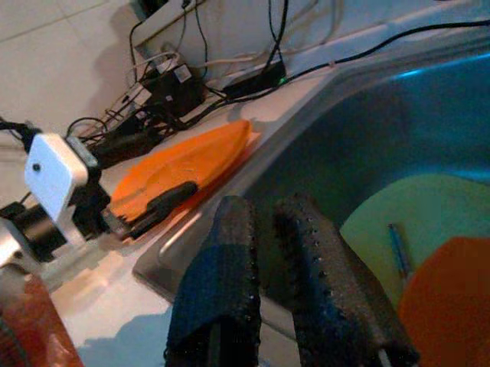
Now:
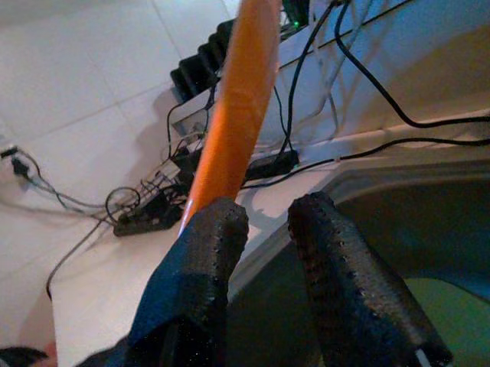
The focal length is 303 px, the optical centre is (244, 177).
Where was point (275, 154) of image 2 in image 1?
[260, 68]
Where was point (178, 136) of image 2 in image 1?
[143, 59]
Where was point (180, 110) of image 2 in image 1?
[144, 28]
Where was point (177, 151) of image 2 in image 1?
[145, 75]
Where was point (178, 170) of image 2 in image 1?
[149, 94]
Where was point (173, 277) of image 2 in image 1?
on the gripper
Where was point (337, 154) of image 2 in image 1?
[331, 59]
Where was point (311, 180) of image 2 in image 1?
[304, 87]
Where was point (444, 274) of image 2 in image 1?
[447, 167]
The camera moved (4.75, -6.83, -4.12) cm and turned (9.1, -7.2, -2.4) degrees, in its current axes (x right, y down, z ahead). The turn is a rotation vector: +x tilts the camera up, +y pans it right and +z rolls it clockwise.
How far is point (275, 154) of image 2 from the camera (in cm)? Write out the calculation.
Same point in image 1: (260, 68)
Lens distortion: small
Corrected for the turn = (260, 68) rotated by (-9.1, 7.2, 2.4) degrees = (301, 120)
Disparity in y = 120 - 154 = -34 px
Pixels from centre = 120 - 177 = -57 px
Depth = (focal length * move down - pixels from centre * move ahead) / disparity = (303 * (-6.83) - (-57) * (-4.12)) / (-34) = (-2069.49 - 234.84) / (-34) = -2304.33 / (-34) = 67.8 cm
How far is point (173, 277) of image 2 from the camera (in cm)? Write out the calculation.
Same point in image 1: it moves with the camera, so can't triangulate
Depth ≈ 6.2 cm
